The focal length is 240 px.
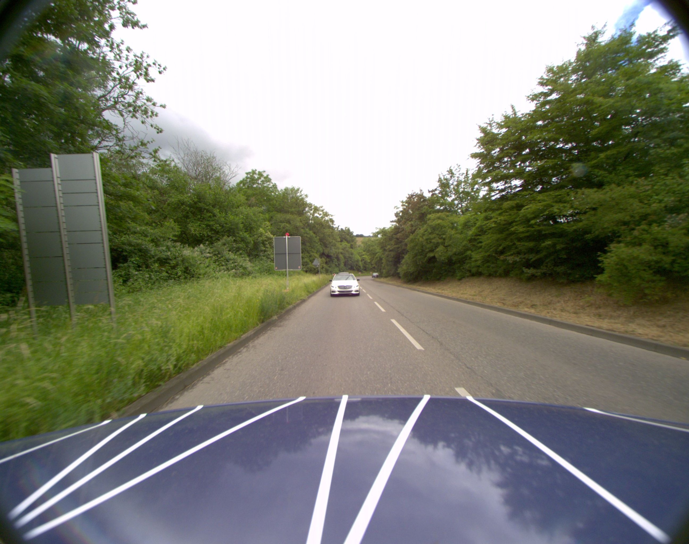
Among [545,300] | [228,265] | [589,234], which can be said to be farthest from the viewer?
[228,265]

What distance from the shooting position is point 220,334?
520 cm

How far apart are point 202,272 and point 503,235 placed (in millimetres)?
17468

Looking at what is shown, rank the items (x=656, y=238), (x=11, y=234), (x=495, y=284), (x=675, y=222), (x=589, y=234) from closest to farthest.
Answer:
(x=11, y=234)
(x=656, y=238)
(x=675, y=222)
(x=589, y=234)
(x=495, y=284)

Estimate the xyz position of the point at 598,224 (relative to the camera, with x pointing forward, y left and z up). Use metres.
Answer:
(6.37, -6.66, 1.31)

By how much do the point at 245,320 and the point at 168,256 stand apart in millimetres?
10996

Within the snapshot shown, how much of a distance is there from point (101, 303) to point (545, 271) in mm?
12175

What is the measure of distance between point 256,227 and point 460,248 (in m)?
20.6

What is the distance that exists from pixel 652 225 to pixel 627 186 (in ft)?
6.41

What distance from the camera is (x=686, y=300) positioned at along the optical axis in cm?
556

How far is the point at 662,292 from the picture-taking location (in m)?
5.35

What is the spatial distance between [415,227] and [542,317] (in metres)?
18.7

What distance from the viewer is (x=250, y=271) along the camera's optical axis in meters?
21.8

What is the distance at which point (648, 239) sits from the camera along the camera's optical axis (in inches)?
234

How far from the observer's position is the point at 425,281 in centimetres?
2313

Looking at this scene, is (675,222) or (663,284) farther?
(675,222)

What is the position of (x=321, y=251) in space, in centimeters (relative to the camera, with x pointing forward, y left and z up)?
(4790, 489, 449)

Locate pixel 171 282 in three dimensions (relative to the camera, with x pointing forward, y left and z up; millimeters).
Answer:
(14094, 10147, -433)

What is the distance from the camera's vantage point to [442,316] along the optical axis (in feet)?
27.5

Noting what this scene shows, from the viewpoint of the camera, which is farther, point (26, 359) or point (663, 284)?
point (663, 284)

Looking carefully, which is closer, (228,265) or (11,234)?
(11,234)

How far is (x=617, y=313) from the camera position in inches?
249

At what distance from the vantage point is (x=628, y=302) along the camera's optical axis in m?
5.87
